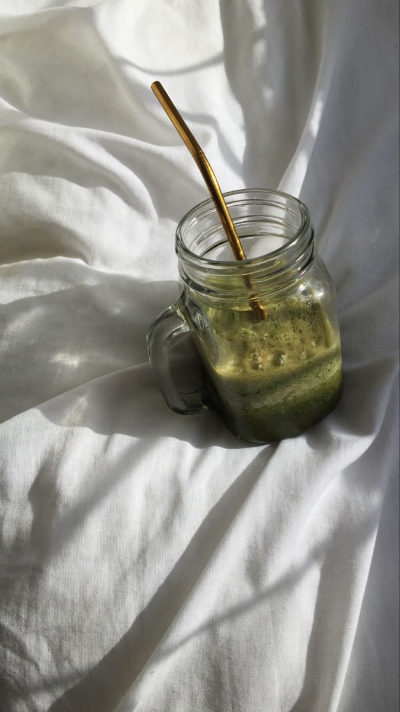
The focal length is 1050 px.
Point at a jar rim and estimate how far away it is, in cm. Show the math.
Position in the image: (231, 202)
Edge pixels: (176, 242), (308, 212)
Span in the image = sqrt((308 - 176)^2 + (242 - 212)^2) = 135 px
Physical span ≈ 7.0 cm
Distance = focal length * physical span / span in the image = 1050 * 7.0 / 135 = 54.4 cm
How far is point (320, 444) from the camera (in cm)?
58.3
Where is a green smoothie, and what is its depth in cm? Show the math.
Position in the image: (271, 366)
Edge pixels: (204, 328), (335, 405)
Span in the image = sqrt((335 - 204)^2 + (405 - 328)^2) = 152 px
Physical span ≈ 8.0 cm
Distance = focal length * physical span / span in the image = 1050 * 8.0 / 152 = 55.3 cm
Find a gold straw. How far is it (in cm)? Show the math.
Position in the image: (209, 184)
Edge pixels: (158, 82), (265, 317)
Span in the image = sqrt((265 - 158)^2 + (317 - 82)^2) = 258 px
Physical span ≈ 13.0 cm
Distance = focal length * physical span / span in the image = 1050 * 13.0 / 258 = 52.9 cm
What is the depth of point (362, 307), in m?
0.626
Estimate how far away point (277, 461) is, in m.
0.571
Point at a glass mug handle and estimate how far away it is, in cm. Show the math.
Position in the image: (162, 359)
Edge pixels: (163, 311), (183, 413)
Span in the image = sqrt((183 - 163)^2 + (413 - 311)^2) = 104 px
Physical span ≈ 5.7 cm
Distance = focal length * physical span / span in the image = 1050 * 5.7 / 104 = 57.5 cm
